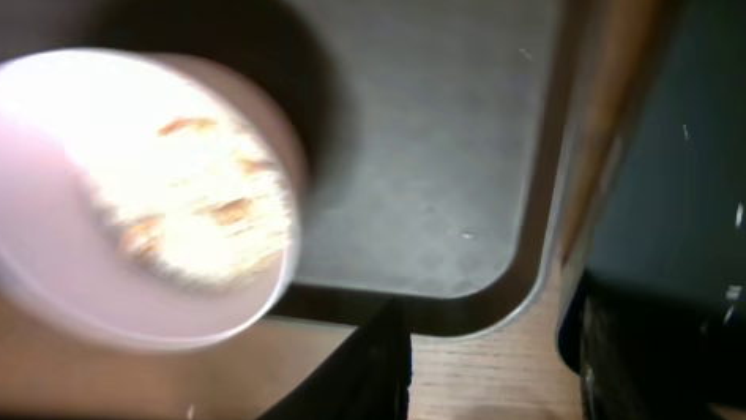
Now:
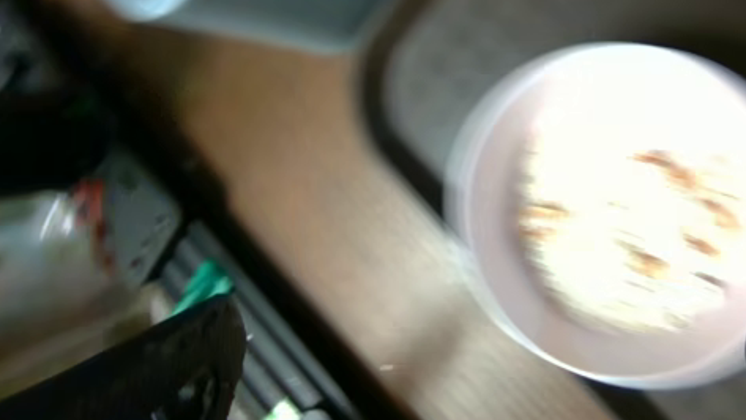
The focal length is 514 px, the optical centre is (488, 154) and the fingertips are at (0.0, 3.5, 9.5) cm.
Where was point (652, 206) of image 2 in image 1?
[204, 162]
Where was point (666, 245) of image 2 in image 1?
[236, 185]
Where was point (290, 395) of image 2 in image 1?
out of view
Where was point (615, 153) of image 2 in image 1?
[147, 137]
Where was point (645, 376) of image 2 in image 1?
[277, 287]
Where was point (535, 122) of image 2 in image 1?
[72, 162]
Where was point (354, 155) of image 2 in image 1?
out of view
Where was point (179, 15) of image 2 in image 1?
out of view
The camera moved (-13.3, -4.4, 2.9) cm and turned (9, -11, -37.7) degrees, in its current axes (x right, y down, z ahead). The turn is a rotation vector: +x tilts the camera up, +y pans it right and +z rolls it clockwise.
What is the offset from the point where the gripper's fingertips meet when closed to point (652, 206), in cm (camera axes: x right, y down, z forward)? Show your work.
Same point in image 1: (204, 162)
Lens distortion: small
With the camera's turn undone = (204, 162) rotated by (-9, 11, 37.7) degrees = (342, 103)
Parallax in x = 342 - 652 = -310 px
Pixels from centre = 342 - 488 = -146 px
Depth = (focal length × move right - pixels from centre × move ahead) / parallax = (514 × (-13.3) - (-146) × 2.9) / (-310) = (-6836.2 - (-423.4)) / (-310) = -6412.8 / (-310) = 20.7 cm
Right of the camera = (x - centre x) × depth / focal length = (652 - 488) × 20.7 / 514 = 6.6 cm
Down from the camera = (y - centre y) × depth / focal length = (206 - 154) × 20.7 / 514 = 2.1 cm
From the fingertips = (right, down, depth) - fingertips = (6.6, 2.1, 20.7) - (0.0, 3.5, 9.5) = (6.6, -1.4, 11.2) cm
Between the fingers? no
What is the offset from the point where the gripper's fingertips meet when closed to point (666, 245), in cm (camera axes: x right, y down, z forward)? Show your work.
Same point in image 1: (236, 185)
Lens distortion: small
With the camera's turn undone = (236, 185) rotated by (-9, 11, 37.7) degrees = (349, 136)
Parallax in x = 349 - 666 = -317 px
Pixels from centre = 349 - 488 = -139 px
Depth = (focal length × move right - pixels from centre × move ahead) / parallax = (514 × (-13.3) - (-139) × 2.9) / (-317) = (-6836.2 - (-403.1)) / (-317) = -6433.1 / (-317) = 20.3 cm
Right of the camera = (x - centre x) × depth / focal length = (666 - 488) × 20.3 / 514 = 7.0 cm
Down from the camera = (y - centre y) × depth / focal length = (245 - 154) × 20.3 / 514 = 3.6 cm
From the fingertips = (right, down, depth) - fingertips = (7.0, 3.6, 20.3) - (0.0, 3.5, 9.5) = (7.0, 0.1, 10.8) cm
Between the fingers? no
